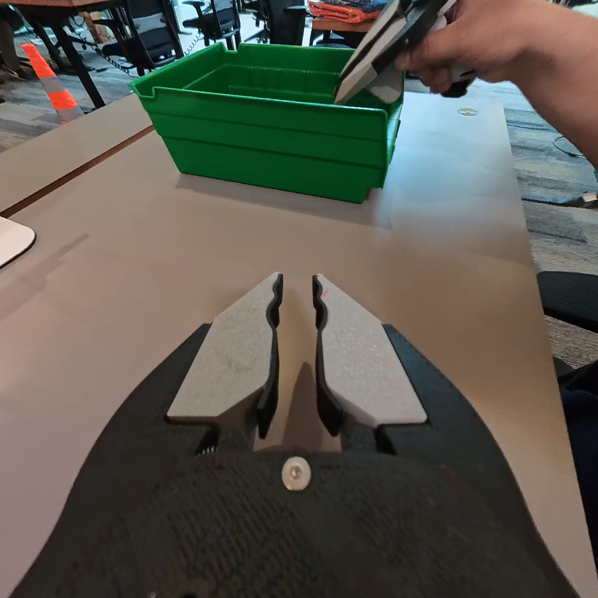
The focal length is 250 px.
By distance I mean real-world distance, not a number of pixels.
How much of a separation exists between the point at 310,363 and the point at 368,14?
1662mm

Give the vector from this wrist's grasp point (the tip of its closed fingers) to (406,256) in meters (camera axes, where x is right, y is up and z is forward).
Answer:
(0.112, 0.029, 0.108)

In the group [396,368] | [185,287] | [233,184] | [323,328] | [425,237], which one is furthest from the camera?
[233,184]

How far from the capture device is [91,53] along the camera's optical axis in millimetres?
3772

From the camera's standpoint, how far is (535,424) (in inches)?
6.64

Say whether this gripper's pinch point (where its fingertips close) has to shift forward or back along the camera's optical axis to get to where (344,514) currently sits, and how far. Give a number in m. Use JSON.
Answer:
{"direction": "back", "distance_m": 0.108}

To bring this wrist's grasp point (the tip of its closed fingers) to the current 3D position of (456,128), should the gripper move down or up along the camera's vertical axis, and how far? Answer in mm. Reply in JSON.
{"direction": "up", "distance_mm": 281}

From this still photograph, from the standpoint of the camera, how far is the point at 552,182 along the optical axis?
1682mm

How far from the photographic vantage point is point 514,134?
210.6 centimetres

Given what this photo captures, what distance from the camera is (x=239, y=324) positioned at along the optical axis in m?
0.094

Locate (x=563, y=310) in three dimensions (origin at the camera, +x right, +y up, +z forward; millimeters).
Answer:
(313, -13, 296)

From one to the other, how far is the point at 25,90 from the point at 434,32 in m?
4.857

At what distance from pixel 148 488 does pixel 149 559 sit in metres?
0.011

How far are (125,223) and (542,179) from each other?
8.059ft

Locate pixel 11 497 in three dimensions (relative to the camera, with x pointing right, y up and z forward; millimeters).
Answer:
(-171, -118, 150)

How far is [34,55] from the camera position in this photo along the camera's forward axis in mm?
1161

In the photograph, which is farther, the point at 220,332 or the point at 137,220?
the point at 137,220

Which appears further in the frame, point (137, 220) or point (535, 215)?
point (535, 215)

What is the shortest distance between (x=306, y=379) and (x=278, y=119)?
0.252 metres

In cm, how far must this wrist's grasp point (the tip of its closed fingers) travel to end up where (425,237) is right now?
19.5

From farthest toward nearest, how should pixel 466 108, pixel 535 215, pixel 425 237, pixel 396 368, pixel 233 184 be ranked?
pixel 535 215 > pixel 466 108 > pixel 233 184 > pixel 425 237 > pixel 396 368

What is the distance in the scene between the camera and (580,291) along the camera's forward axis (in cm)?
30.9

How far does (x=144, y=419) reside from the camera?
63 mm

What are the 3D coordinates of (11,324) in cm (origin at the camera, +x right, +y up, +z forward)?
(-25.1, -2.2, 21.9)

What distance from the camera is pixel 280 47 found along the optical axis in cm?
36.7

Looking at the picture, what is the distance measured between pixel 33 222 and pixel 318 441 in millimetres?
402

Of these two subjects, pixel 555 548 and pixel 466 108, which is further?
pixel 466 108
